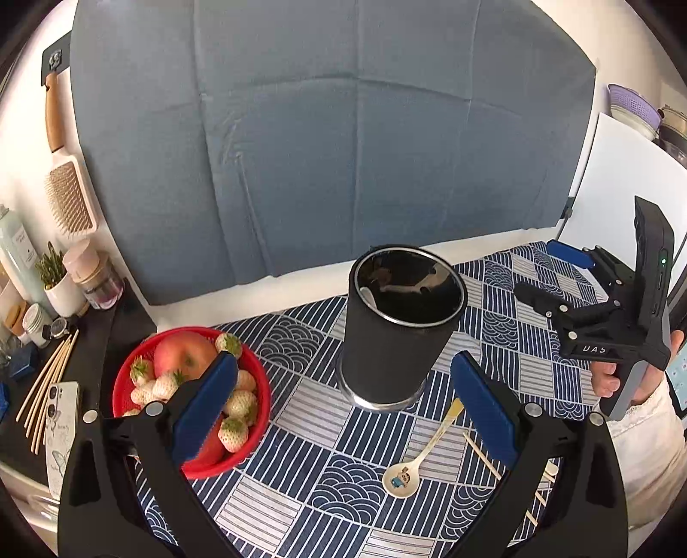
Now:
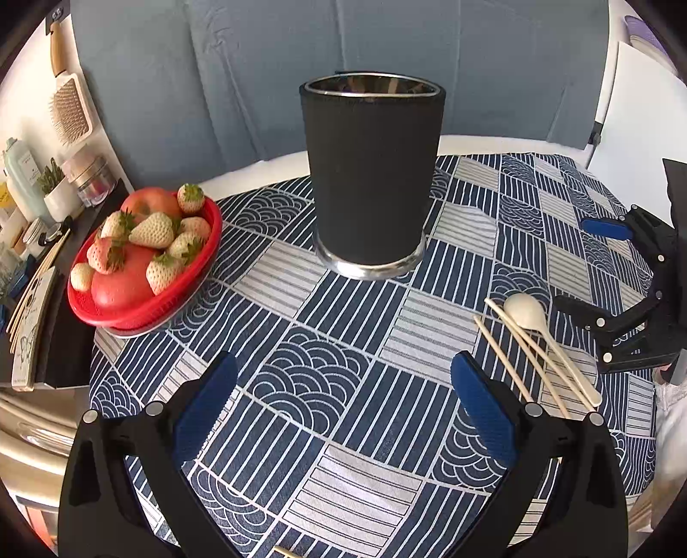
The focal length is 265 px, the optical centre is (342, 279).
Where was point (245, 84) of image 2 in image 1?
[261, 206]
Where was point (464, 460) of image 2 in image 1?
[460, 524]
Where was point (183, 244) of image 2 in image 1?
[243, 406]
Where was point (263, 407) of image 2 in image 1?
[321, 512]
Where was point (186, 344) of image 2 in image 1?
[242, 470]
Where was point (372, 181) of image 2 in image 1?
[404, 367]
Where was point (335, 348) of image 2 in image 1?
[368, 468]
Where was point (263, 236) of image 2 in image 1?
[291, 372]
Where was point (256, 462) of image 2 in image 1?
[322, 548]
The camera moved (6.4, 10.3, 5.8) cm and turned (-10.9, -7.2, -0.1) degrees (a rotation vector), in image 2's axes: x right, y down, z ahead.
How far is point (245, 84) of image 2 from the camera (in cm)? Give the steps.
In image 1: (261, 206)
Lens distortion: too large to triangulate
Depth by eye: about 27.4 cm
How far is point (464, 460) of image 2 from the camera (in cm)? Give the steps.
In image 1: (460, 524)
Lens distortion: too large to triangulate
Depth by eye: about 14.2 cm
